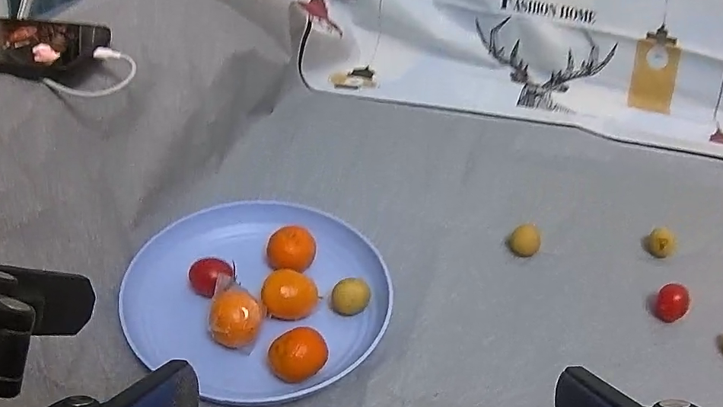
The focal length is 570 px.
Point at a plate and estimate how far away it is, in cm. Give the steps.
Location: (164, 316)
Edges: (119, 303), (392, 303)
Span in the image = 392 − 119 = 273 px
True span ≈ 19.9 cm
Depth = focal length × true span ÷ span in the image = 570 × 19.9 ÷ 273 = 41.5 cm
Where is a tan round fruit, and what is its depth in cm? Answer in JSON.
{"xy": [351, 296], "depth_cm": 41.4}
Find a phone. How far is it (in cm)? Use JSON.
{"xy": [30, 48], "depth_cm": 37.5}
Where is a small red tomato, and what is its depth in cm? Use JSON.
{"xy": [202, 275], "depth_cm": 40.7}
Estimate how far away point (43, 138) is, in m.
0.358
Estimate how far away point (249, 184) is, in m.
0.533
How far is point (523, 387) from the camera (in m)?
0.384
